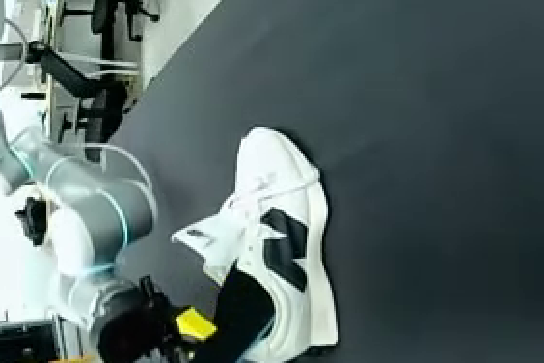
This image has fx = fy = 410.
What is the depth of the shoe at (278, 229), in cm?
49.3
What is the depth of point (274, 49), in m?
0.535
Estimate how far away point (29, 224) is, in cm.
277.9
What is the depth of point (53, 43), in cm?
298.0
